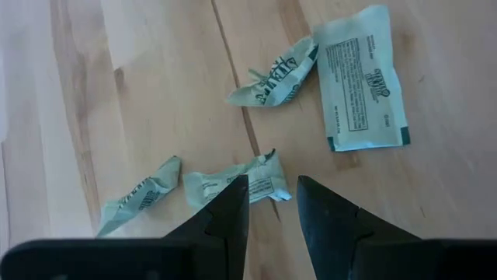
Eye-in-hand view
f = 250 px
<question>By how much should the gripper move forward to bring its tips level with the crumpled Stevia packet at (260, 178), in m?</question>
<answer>~0.006 metres</answer>
